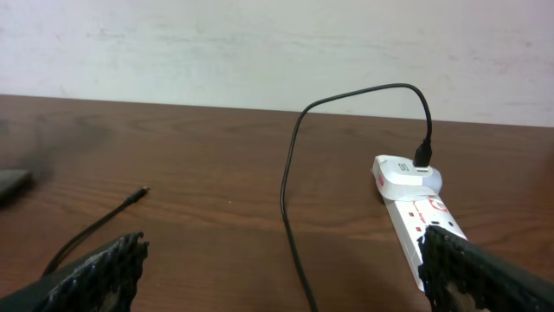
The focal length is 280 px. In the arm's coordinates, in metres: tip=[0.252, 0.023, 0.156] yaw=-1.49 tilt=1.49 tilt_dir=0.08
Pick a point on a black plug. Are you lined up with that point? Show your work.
Black plug: pixel (421, 159)
Spot straight below the gripper: below the picture
Offset right in the picture ≈ 0.183 m
Offset up in the picture ≈ 0.237 m
Picture right, in the arm's axes = (cos(yaw), sin(yaw)) = (cos(-1.49), sin(-1.49)) = (0.081, -0.997)
Picture up, in the arm's axes = (-sin(yaw), cos(yaw)) = (0.997, 0.081)
Move = offset right * picture right + offset up * picture up = 0.183 * (0.081, -0.997) + 0.237 * (0.997, 0.081) = (0.251, -0.163) m
Goal = tip + move = (0.252, 0.023) + (0.251, -0.163) = (0.503, -0.140) m
Distance to move = sqrt(0.251^2 + (-0.163)^2) = 0.299 m
Lined up (within 0.02 m)? 0.299 >= 0.02, so no
